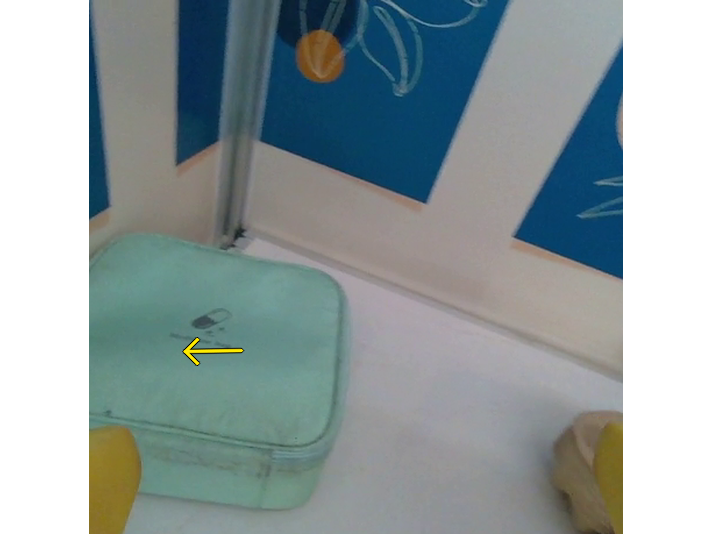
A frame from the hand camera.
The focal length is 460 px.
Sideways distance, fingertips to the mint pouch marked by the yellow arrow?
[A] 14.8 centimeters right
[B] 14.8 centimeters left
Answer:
[B]
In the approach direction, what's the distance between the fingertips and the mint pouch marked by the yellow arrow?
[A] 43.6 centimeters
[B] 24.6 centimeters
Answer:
[B]
